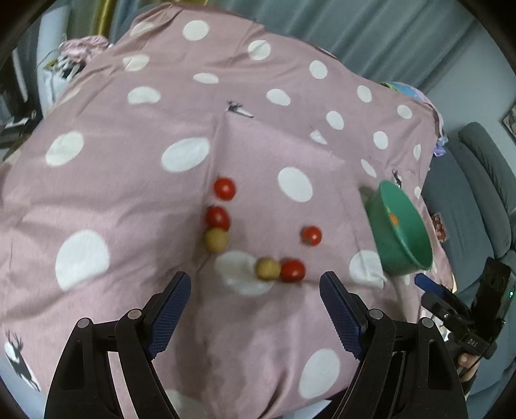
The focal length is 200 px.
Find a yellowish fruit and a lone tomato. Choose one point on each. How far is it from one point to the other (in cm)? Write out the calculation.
Yellowish fruit: pixel (215, 239), depth: about 19.9 cm
Lone tomato: pixel (311, 236), depth: about 25.8 cm
Difference in the image plane: about 11.6 cm
Depth difference = 25.8 - 19.9 = 5.9 cm
Distance = sqrt(difference in the image plane^2 + depth difference^2) = sqrt(11.6^2 + 5.9^2) = 13.0 cm
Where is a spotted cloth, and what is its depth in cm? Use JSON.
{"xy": [129, 193], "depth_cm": 19.4}
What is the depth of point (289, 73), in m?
0.468
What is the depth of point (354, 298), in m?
0.083
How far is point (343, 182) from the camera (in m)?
0.361
